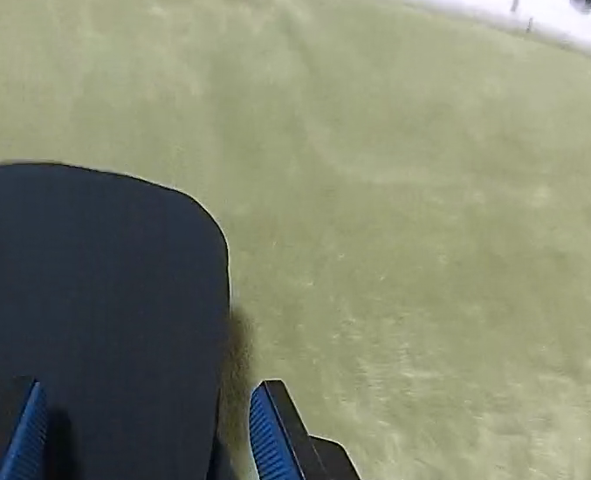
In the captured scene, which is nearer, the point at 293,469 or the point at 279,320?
the point at 293,469

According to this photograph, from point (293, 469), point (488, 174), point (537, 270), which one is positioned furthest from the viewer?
point (488, 174)

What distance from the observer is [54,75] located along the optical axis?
31.0cm

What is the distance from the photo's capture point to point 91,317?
14.7 cm

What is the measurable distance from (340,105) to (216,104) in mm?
70

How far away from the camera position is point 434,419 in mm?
192

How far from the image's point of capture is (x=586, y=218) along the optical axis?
267 millimetres

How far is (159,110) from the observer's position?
11.38 inches

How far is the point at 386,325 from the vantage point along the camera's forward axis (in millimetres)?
215

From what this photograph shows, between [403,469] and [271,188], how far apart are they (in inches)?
5.49

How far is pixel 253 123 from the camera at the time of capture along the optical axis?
0.930 feet

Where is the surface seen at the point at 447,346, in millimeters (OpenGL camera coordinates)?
(64, -42, -212)

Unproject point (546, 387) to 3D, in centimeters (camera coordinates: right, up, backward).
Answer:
(10.9, -5.9, -20.4)

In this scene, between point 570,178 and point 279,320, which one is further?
point 570,178

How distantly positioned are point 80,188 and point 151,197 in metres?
0.026

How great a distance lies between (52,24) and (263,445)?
14.21 inches

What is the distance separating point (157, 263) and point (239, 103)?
0.157 m

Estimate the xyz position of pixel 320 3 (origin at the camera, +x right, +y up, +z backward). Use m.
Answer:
(0.027, 0.175, -0.376)

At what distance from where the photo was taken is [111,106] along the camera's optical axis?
0.960 ft

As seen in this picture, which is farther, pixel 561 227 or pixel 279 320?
pixel 561 227

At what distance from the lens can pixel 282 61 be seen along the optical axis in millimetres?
322

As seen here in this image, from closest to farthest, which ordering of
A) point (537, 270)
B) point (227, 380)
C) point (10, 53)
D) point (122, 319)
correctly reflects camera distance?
point (122, 319) < point (227, 380) < point (537, 270) < point (10, 53)
